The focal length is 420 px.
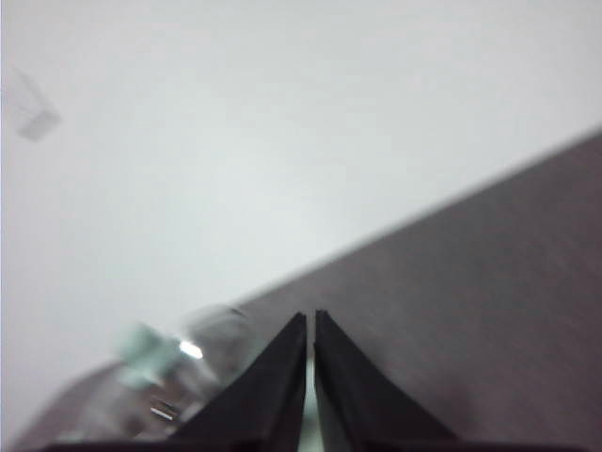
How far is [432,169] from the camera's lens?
71.7cm

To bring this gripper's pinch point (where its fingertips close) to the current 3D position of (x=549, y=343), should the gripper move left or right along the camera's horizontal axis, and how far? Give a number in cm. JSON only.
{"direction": "right", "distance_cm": 20.0}

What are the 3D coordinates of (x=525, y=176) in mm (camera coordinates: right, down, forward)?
(335, -74, 660)

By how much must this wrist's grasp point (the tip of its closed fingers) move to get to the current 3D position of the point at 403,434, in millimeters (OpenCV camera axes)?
(14, 3, -56)

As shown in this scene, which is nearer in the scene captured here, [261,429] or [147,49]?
[261,429]

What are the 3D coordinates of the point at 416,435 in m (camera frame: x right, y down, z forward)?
(0.017, 0.033, 0.067)

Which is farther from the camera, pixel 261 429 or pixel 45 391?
pixel 45 391

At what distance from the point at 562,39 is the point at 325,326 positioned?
2.259 feet

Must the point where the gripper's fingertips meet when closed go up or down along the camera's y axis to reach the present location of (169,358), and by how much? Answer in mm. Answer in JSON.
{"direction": "down", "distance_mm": 72}

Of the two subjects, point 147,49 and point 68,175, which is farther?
point 68,175

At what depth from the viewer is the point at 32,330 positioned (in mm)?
971

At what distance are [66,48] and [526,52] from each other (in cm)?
73.7

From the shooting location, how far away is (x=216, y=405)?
0.076 m

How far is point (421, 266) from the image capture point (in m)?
0.583

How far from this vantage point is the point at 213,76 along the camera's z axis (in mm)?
706

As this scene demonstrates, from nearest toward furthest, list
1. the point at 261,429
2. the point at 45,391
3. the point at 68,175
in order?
1. the point at 261,429
2. the point at 68,175
3. the point at 45,391

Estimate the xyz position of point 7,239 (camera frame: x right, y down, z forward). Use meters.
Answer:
(-0.624, 0.031, 0.883)

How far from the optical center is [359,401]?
7.6cm

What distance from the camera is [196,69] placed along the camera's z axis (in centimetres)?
70.5

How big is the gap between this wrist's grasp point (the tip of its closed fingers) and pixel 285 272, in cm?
71.2

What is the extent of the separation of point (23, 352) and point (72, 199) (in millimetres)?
445

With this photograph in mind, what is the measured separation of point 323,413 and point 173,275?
32.01 inches

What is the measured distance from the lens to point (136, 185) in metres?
0.804

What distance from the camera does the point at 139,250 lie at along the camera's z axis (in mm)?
860

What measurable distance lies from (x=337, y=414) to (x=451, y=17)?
67.1cm

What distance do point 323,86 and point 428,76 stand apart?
16.5 centimetres

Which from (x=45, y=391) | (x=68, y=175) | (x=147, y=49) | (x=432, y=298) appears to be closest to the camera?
(x=432, y=298)
